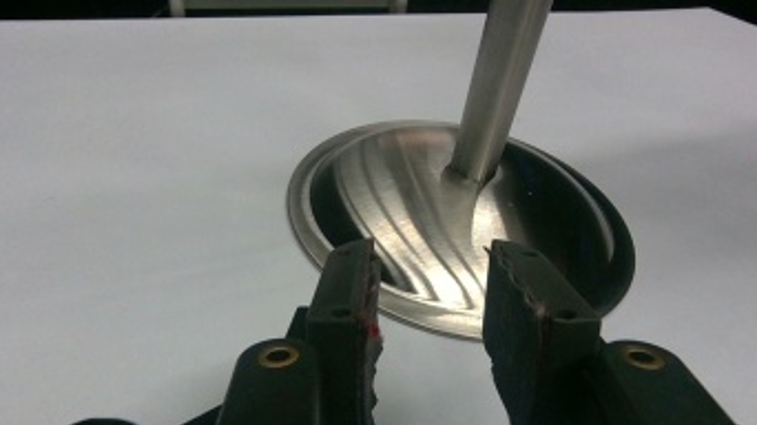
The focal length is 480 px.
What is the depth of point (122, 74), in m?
0.26
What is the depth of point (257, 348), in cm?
7.3
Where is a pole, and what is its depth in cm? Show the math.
Location: (494, 89)
Edge pixels: (472, 77), (520, 93)
Apparent size = sqrt((520 - 472)^2 + (93 - 77)^2) = 51 px
Actual size ≈ 1.8 cm
Distance = focal length * actual size / apparent size = 480 * 1.8 / 51 = 16.9 cm
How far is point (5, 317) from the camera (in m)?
0.14
